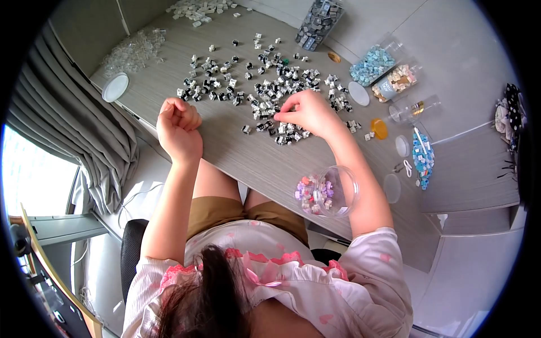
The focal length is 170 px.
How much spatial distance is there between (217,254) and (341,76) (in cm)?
53.5

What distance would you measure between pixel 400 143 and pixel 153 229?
694mm

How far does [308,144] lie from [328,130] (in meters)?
0.088

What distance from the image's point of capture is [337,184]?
34.0 centimetres

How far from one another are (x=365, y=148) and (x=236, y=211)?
0.382m

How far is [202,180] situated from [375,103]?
574 millimetres

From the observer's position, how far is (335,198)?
335 millimetres

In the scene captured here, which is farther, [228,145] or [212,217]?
[212,217]

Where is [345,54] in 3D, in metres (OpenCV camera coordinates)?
(0.255, -0.368, 0.431)

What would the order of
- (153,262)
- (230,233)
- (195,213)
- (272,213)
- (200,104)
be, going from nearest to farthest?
(153,262), (200,104), (230,233), (195,213), (272,213)

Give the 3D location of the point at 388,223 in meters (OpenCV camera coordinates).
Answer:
(0.250, 0.115, 0.280)

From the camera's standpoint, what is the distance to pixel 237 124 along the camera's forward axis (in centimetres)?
32.6

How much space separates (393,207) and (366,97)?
32.8 cm

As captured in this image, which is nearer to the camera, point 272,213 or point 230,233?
point 230,233

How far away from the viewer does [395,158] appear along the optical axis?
16.79 inches

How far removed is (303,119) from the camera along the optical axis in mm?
288

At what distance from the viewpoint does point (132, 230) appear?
283 millimetres

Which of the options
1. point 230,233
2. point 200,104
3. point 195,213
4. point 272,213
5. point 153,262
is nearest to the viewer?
point 153,262

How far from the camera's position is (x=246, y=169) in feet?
1.043

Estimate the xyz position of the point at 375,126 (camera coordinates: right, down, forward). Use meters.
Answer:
(0.306, -0.117, 0.410)

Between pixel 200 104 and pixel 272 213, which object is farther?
pixel 272 213

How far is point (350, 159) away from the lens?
26.8 centimetres

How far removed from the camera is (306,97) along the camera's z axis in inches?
10.91
